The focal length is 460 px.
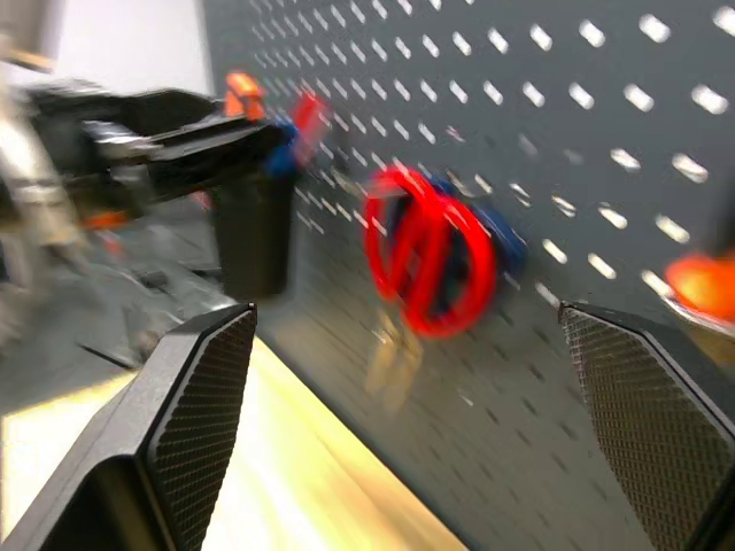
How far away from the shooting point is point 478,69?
8.01 inches

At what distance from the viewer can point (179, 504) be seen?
66 mm

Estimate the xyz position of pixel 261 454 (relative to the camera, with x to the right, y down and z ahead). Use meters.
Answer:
(-0.088, 0.155, 0.394)

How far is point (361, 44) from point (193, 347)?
23.4cm

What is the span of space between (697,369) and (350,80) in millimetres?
249

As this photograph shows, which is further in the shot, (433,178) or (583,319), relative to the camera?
(433,178)

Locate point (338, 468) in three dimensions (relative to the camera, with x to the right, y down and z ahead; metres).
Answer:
(-0.020, 0.158, 0.370)

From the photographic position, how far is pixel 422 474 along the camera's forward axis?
0.375 metres

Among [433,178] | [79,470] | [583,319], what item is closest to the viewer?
[79,470]

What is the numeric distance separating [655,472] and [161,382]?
3.12 inches

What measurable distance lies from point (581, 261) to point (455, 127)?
0.284ft

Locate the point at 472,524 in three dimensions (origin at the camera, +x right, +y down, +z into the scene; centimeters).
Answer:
(8.0, 18.0, 32.7)

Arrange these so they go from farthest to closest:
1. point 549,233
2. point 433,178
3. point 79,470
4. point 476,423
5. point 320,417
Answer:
point 320,417 > point 476,423 > point 433,178 > point 549,233 > point 79,470

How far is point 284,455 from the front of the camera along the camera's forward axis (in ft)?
1.280

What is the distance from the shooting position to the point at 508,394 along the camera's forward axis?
243 millimetres

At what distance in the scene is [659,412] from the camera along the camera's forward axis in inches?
2.78

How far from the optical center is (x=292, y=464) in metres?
0.381

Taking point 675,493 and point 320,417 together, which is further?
point 320,417

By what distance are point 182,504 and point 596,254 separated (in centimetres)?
17.1

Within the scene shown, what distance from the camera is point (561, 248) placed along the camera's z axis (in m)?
0.192

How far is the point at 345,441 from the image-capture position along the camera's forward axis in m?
0.396

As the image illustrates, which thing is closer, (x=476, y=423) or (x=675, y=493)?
(x=675, y=493)

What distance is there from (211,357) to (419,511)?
311mm
